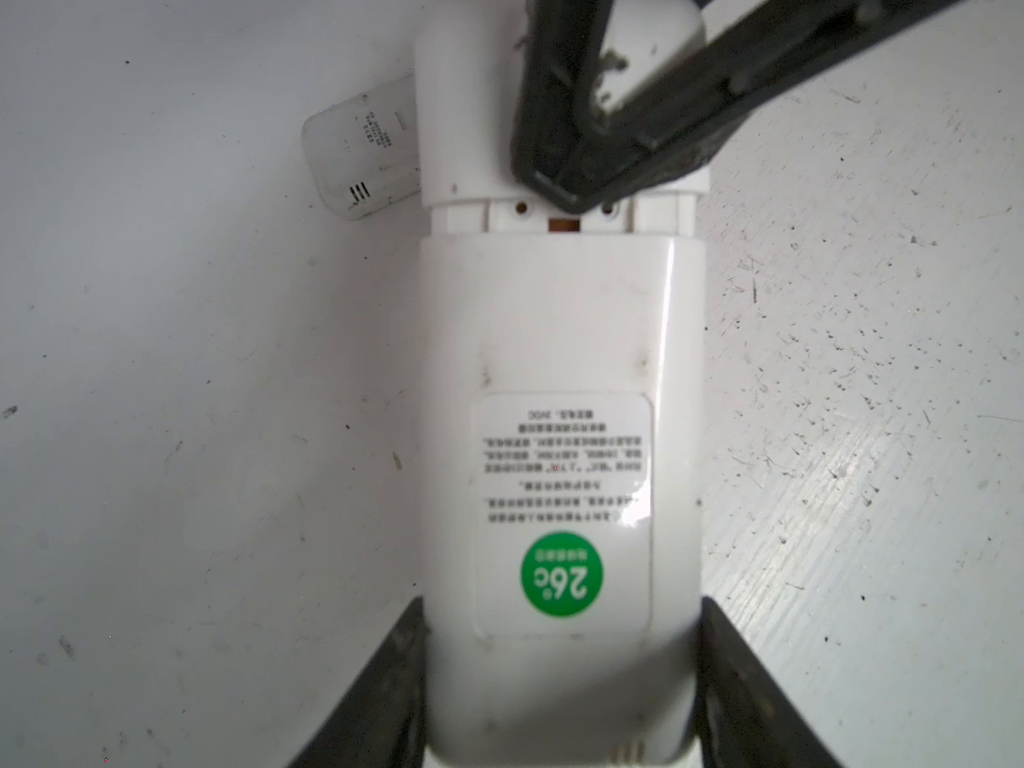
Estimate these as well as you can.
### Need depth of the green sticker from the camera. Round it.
Around 8 cm

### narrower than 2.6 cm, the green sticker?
Yes

